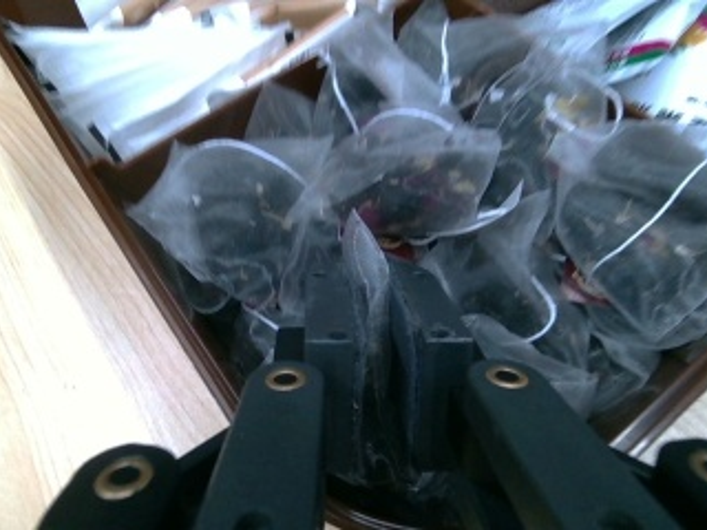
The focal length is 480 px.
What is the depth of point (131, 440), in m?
0.147
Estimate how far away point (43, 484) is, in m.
0.144
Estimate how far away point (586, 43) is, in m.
0.139
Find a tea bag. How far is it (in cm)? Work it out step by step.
Location: (668, 221)
Edges: (584, 282), (699, 148)
Size in pixels = √((699 - 584)² + (282 - 148)²) = 177 px
True size ≈ 4.0 cm
Depth = focal length × true size / size in pixels = 480 × 4.0 / 177 = 10.8 cm
